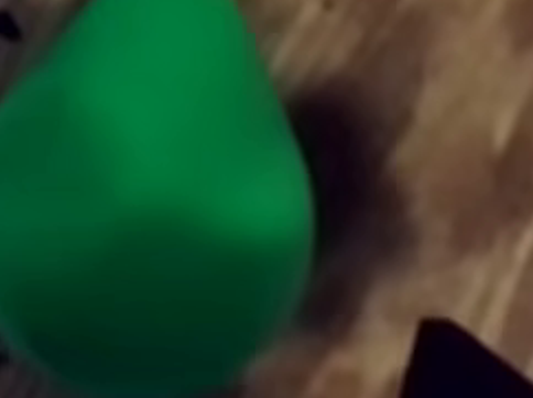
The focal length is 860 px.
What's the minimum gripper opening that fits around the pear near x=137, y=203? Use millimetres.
61 millimetres
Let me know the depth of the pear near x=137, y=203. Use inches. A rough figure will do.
5 inches
